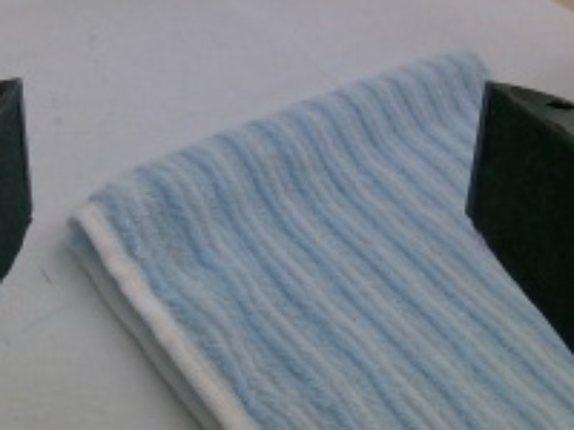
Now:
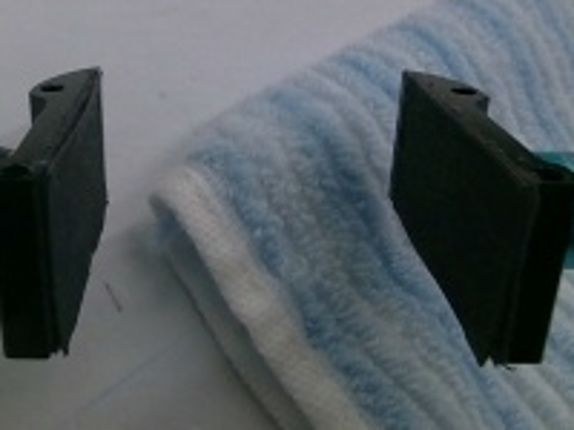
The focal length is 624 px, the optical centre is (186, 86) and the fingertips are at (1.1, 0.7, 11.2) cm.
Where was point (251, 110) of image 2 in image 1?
[126, 176]
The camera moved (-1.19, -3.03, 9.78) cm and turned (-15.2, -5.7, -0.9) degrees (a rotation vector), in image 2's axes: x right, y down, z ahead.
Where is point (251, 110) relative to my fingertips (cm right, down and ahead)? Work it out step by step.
Same point in image 1: (126, 176)
Lens distortion: small
Without the rotation = (126, 176) rotated by (15.2, 5.7, 0.9) degrees = (189, 9)
Disparity in y = 9 - 110 = -101 px
Pixels from centre = 9 - 86 = -77 px
Depth = (focal length * move down - pixels from centre * move ahead) / disparity = (624 * (-3.03) - (-77) * 9.78) / (-101) = (-1890.72 - (-753.06)) / (-101) = -1137.66 / (-101) = 11.3 cm
Right of the camera = (x - centre x) * depth / focal length = (251 - 186) * 11.3 / 624 = 1.2 cm
Down from the camera = (y - centre y) * depth / focal length = (110 - 86) * 11.3 / 624 = 0.4 cm
Offset = (right, down, depth) - fingertips = (1.2, 0.4, 11.3) - (1.1, 0.7, 11.2) = (0.1, -0.3, 0.1) cm
Between the fingers? yes
